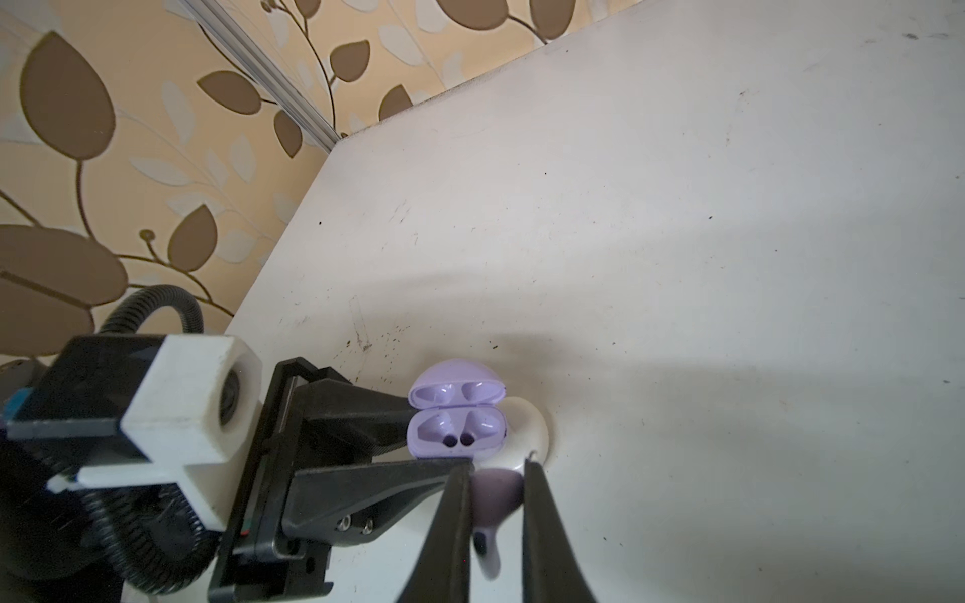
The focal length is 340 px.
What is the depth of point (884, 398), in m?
0.159
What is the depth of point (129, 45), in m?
0.507
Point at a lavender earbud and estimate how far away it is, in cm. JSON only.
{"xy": [497, 484], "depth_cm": 9.7}
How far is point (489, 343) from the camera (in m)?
0.282
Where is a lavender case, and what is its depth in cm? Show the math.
Location: (457, 425)
Endpoints: (415, 407), (499, 410)
Apparent size = √((499 - 415)² + (410 - 407)²) = 84 px
Physical size ≈ 4.5 cm
Distance = focal length × physical size / apparent size = 340 × 4.5 / 84 = 18.2 cm
